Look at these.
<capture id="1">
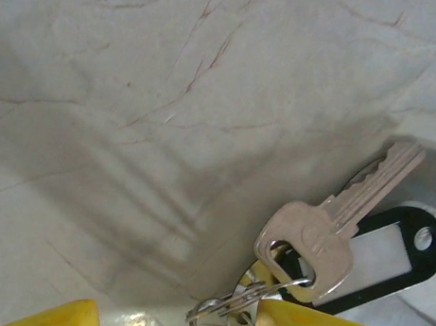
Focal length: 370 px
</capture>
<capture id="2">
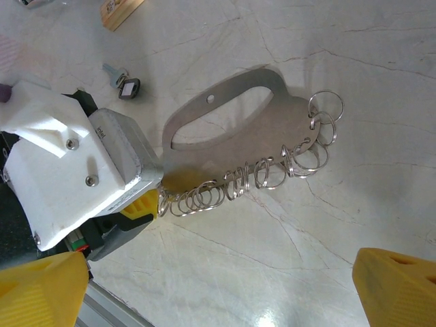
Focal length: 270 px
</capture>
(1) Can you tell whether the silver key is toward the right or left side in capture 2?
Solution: left
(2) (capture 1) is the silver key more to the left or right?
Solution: right
